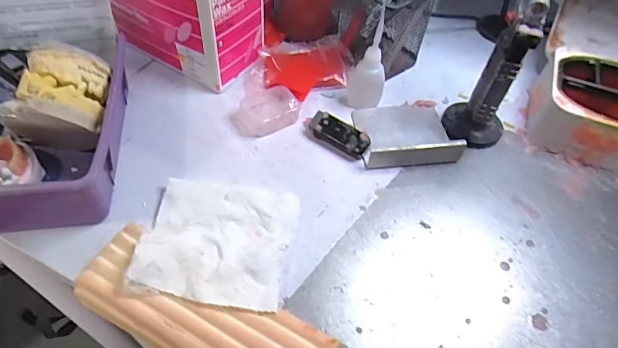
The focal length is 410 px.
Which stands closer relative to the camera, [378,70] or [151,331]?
[151,331]

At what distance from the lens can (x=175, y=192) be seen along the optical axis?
1.140ft

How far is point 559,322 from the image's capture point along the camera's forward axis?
30.7cm

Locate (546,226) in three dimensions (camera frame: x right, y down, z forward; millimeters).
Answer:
(208, 46, 362)

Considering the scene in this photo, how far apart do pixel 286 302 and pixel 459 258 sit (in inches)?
5.68

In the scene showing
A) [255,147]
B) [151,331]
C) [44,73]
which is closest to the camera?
[151,331]

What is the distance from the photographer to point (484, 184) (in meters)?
0.384

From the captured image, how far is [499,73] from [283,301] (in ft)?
0.840

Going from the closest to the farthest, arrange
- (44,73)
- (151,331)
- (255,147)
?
(151,331) < (44,73) < (255,147)

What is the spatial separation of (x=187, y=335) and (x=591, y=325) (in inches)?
11.58

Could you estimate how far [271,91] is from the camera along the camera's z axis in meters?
0.424

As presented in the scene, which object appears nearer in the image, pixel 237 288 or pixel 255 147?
pixel 237 288

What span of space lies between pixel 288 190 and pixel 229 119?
107 mm

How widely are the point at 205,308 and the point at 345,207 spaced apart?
0.466 feet

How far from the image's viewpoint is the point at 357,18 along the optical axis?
45.3cm

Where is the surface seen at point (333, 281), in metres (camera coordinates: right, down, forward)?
(0.019, 0.082, 0.314)

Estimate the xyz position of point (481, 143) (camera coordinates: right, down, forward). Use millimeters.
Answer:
(172, -31, 412)

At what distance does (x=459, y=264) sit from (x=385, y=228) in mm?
65

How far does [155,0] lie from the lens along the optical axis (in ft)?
1.273

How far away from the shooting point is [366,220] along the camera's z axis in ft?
1.154

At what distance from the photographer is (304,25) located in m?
0.489

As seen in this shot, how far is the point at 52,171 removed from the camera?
0.359 metres
